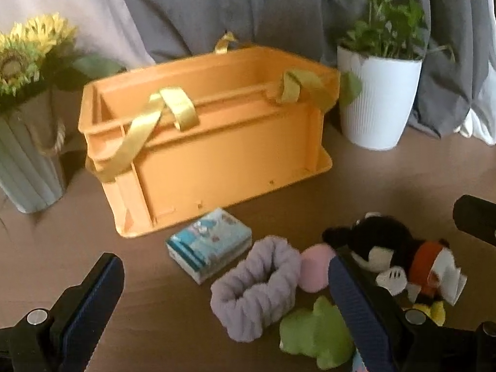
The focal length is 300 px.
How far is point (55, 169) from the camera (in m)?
0.377
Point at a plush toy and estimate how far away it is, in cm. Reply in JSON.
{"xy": [316, 333], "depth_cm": 18.2}
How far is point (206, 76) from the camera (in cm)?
42.8
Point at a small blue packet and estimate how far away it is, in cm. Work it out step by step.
Pixel: (203, 248)
Endpoints: (179, 264), (241, 223)
Size in the image = √((241 − 179)² + (264 − 223)²) = 74 px
Real size ≈ 7.3 cm
Depth = focal length × real size ÷ size in the image = 300 × 7.3 ÷ 74 = 29.6 cm
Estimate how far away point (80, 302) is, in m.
0.078
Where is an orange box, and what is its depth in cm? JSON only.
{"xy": [252, 145], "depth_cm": 32.6}
